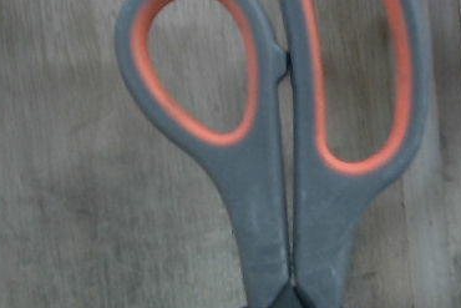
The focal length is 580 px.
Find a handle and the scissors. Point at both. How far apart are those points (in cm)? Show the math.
Handle: pixel (335, 188), depth ≈ 14.0 cm
Scissors: pixel (293, 291), depth ≈ 14.4 cm
Difference in the image plane ≈ 2.8 cm
Depth difference = 14.4 - 14.0 = 0.4 cm
Straight-line distance = sqrt(difference in the image plane^2 + depth difference^2) = sqrt(2.8^2 + 0.4^2) = 2.8 cm
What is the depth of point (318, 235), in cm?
14.0
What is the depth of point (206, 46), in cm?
20.0
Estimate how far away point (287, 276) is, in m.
0.14
